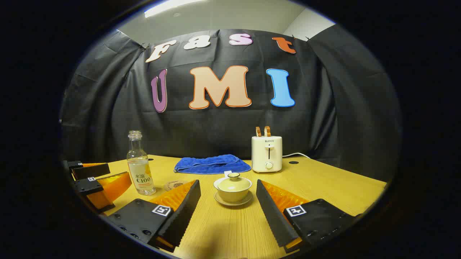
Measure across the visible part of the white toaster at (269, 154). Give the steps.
Physical span ~ 12.7 cm
Opposite edges: (251, 154), (282, 154)
Span in pixels = 282 - 251 = 31 px
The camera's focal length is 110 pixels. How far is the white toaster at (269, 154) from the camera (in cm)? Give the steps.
Distance from the camera = focal length * physical span / span in pixels = 110 * 12.7 / 31 = 45.1 cm
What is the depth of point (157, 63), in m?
0.692
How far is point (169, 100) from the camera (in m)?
0.678
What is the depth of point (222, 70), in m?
0.694
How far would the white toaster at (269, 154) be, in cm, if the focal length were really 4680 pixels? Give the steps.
Distance from the camera = focal length * physical span / span in pixels = 4680 * 12.7 / 31 = 1917.3 cm
